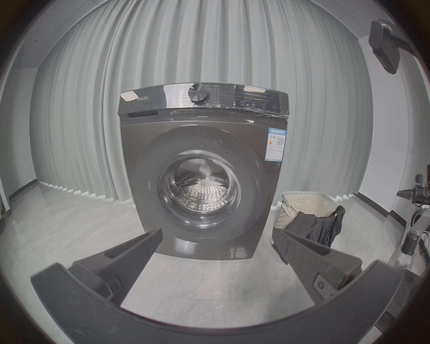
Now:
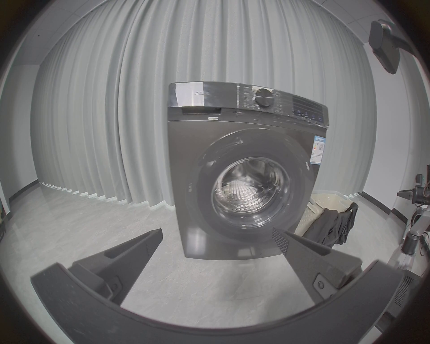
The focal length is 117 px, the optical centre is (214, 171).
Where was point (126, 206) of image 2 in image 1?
[112, 203]
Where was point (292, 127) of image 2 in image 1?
[236, 120]
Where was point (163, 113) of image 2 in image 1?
hidden
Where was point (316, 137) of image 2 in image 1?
[271, 129]
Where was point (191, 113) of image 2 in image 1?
[136, 117]
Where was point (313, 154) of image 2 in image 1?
[269, 150]
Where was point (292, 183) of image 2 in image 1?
[240, 181]
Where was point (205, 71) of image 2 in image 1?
[180, 72]
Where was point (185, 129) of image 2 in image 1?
[132, 132]
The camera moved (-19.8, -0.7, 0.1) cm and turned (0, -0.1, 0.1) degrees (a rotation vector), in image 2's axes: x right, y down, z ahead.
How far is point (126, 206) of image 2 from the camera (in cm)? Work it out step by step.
Same point in image 1: (112, 203)
Lens distortion: too large to triangulate
Estimated depth ≈ 97.6 cm
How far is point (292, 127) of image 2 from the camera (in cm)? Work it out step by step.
Same point in image 1: (236, 120)
Lens distortion: too large to triangulate
Estimated depth ≈ 33.3 cm
